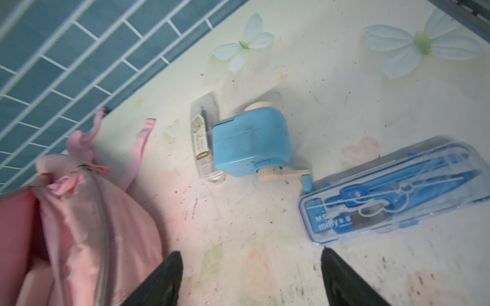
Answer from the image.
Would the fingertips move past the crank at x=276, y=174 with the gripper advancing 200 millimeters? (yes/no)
yes
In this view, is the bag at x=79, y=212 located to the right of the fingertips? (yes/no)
no
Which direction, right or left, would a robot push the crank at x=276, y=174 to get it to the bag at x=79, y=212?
left
